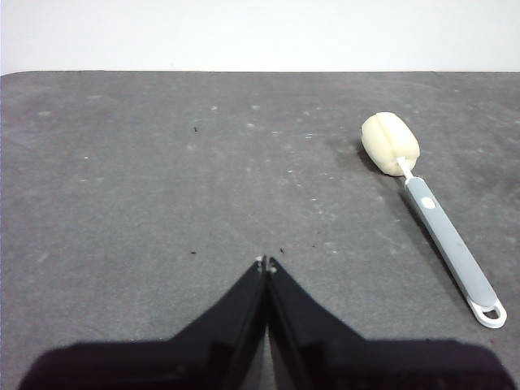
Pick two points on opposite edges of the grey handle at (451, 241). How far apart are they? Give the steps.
True size ≈ 2.0 cm
Edge pixels: (440, 249), (460, 237)
Size in the image = √((460 - 440)² + (249 - 237)²) = 23 px
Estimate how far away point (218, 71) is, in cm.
74.0
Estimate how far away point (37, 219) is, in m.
0.33
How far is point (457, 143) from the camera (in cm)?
50.8
